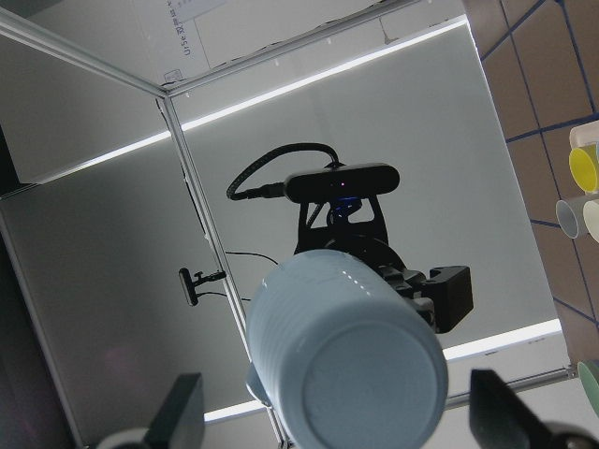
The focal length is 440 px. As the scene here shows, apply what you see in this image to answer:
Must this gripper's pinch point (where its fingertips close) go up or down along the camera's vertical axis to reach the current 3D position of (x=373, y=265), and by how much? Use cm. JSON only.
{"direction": "up", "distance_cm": 2.8}

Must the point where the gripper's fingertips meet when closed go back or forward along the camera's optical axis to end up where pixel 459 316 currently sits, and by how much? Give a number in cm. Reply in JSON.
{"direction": "forward", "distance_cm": 9.5}

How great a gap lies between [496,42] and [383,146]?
1.244 m

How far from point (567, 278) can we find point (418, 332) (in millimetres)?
1149

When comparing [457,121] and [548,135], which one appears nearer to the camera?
[548,135]

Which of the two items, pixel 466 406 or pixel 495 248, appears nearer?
pixel 466 406

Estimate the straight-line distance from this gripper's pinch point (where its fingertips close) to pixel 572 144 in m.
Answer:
0.915

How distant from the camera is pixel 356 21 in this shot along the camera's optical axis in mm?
1242

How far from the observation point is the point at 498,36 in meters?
1.056

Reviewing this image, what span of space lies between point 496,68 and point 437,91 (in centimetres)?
115.5

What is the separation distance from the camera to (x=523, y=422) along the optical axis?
0.111 meters

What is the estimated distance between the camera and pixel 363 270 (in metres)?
0.188

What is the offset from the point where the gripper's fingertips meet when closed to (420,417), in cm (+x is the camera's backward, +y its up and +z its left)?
(-0.6, -1.6, -3.4)

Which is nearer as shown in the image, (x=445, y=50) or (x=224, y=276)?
(x=224, y=276)

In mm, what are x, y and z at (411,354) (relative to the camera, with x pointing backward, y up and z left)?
(-161, -48, -41)

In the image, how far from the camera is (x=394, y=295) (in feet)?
0.530

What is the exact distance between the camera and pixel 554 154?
97.1 centimetres

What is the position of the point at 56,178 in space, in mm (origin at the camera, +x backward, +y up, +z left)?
(-2582, 276, 1455)

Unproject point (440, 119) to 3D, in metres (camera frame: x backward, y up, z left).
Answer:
(-2.253, 0.546, -0.718)

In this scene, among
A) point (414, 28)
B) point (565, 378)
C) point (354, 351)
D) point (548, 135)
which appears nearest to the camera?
point (354, 351)

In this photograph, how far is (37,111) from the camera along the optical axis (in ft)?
8.355

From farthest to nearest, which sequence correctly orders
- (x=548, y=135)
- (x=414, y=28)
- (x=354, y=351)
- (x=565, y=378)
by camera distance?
(x=414, y=28) > (x=565, y=378) > (x=548, y=135) > (x=354, y=351)

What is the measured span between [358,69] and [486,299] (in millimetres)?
1400

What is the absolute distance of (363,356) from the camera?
154mm

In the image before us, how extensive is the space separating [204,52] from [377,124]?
3.424 feet

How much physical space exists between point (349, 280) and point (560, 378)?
1.381 metres

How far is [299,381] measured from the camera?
146mm
